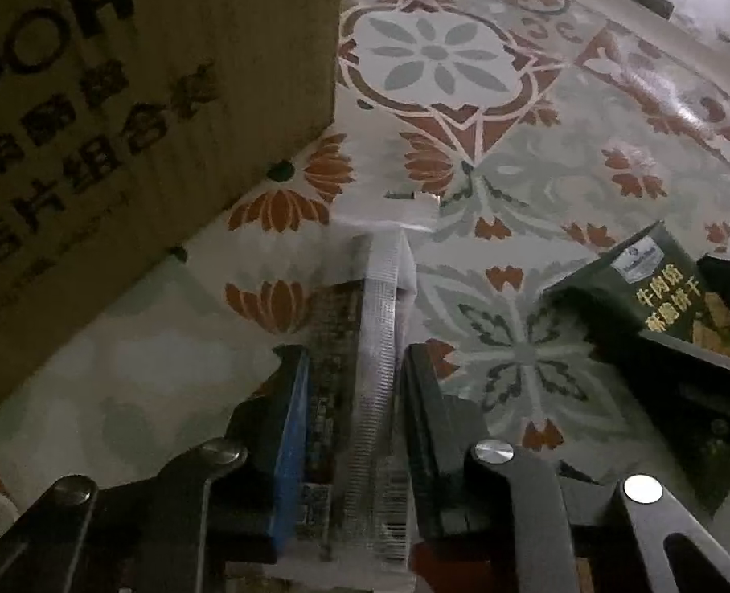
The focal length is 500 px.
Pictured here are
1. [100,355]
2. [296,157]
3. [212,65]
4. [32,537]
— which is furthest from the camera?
[296,157]

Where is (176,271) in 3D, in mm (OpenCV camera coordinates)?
(-57, -7, 143)

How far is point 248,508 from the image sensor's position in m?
0.074

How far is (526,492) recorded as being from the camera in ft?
0.234

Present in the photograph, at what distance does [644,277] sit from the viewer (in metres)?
0.130

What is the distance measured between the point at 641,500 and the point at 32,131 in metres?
0.127

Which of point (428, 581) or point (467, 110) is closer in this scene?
point (428, 581)

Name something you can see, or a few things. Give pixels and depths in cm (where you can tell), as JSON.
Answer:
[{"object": "long clear-wrapped snack bar", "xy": [362, 396]}, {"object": "patterned table mat", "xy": [563, 139], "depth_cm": 17.2}]

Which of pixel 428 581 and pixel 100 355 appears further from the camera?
pixel 100 355

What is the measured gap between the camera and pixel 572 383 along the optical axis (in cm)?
13.2

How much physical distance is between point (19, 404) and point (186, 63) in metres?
0.111

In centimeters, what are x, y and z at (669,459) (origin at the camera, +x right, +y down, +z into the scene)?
(9.0, 5.1, 12.2)

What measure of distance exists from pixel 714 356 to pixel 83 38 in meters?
0.154

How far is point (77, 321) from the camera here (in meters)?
0.127

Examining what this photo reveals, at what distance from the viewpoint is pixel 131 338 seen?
133 mm

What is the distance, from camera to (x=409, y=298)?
0.131 m

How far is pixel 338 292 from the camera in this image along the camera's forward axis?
13.1cm

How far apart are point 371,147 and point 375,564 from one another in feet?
0.428
